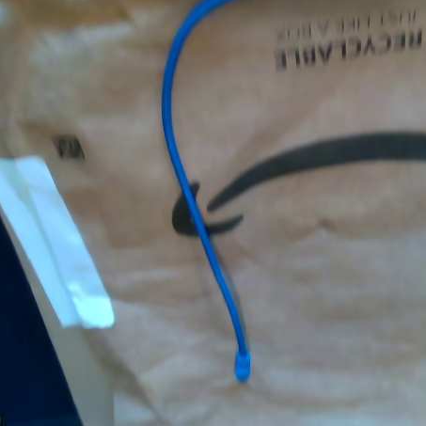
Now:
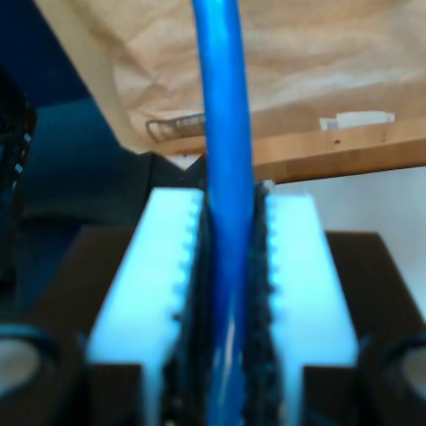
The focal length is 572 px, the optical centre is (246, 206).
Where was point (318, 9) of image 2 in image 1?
[343, 355]
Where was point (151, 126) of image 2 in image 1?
out of view
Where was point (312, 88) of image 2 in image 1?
out of view
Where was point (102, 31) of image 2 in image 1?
[112, 362]
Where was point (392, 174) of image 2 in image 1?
out of view
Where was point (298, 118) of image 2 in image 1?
out of view
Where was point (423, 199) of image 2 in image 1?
out of view
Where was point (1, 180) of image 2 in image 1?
out of view
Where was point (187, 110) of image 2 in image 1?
out of view
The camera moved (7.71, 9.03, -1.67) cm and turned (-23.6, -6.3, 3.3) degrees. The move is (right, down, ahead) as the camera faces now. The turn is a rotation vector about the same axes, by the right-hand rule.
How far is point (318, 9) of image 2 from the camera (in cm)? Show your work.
In image 1: (343, 355)
Lens distortion: small
Without the rotation = (343, 355) rotated by (23.6, 6.3, -3.3) degrees = (409, 108)
Disparity in y = 108 - 9 = 99 px
Pixels from centre = 108 - 206 = -98 px
Depth = (focal length * move down - pixels from centre * move ahead) / disparity = (572 * 9.03 - (-98) * (-1.67)) / 99 = (5165.16 - 163.66) / 99 = 5001.5 / 99 = 50.5 cm
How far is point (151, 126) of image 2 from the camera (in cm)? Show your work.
In image 1: out of view, so can't triangulate
Estimated depth ≈ 61.5 cm
